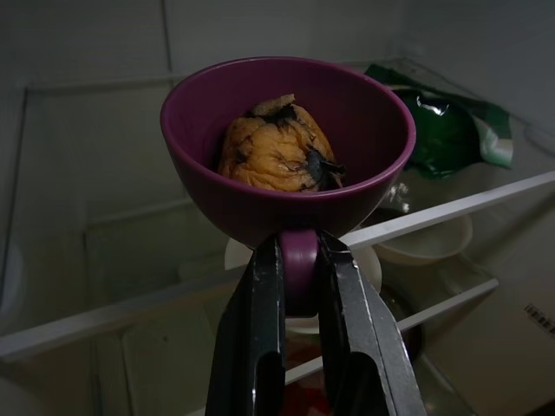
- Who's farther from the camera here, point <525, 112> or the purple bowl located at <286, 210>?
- Point <525, 112>
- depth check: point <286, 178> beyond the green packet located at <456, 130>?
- No
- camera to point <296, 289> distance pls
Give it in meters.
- 0.095 m
